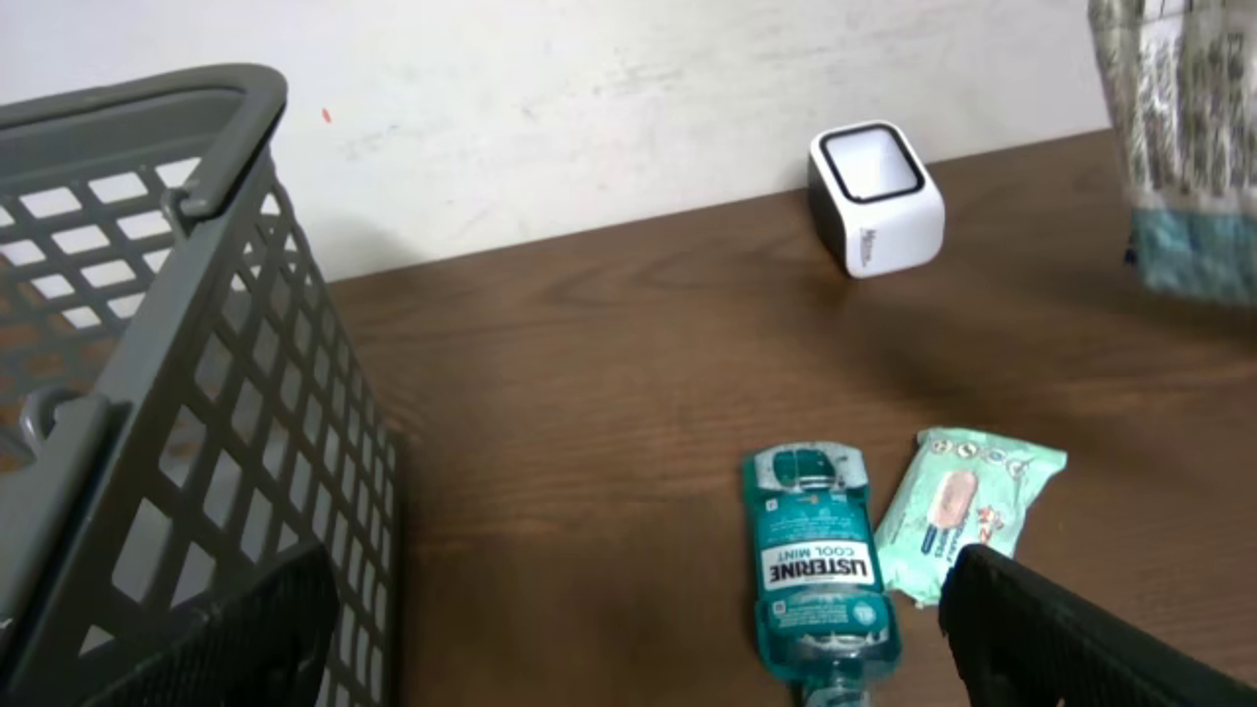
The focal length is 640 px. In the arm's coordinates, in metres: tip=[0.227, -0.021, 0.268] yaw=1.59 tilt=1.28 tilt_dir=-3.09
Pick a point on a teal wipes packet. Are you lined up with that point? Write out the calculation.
Teal wipes packet: pixel (979, 472)
Spot straight below the gripper: below the picture
Error right in the picture ≈ 0.175 m
Error up in the picture ≈ 0.179 m
Picture right, in the arm's axes = (cos(yaw), sin(yaw)) = (cos(1.59), sin(1.59)) = (-0.019, 1.000)
Picture up, in the arm's axes = (-sin(yaw), cos(yaw)) = (-1.000, -0.019)
Move = error right * picture right + error up * picture up = 0.175 * (-0.019, 1.000) + 0.179 * (-1.000, -0.019) = (-0.182, 0.172) m
Goal = tip + move = (0.227, -0.021) + (-0.182, 0.172) = (0.045, 0.151) m
Length of the move = sqrt((-0.182)^2 + 0.172^2) = 0.250 m
Lined up (within 0.02 m)? 0.250 >= 0.02, so no
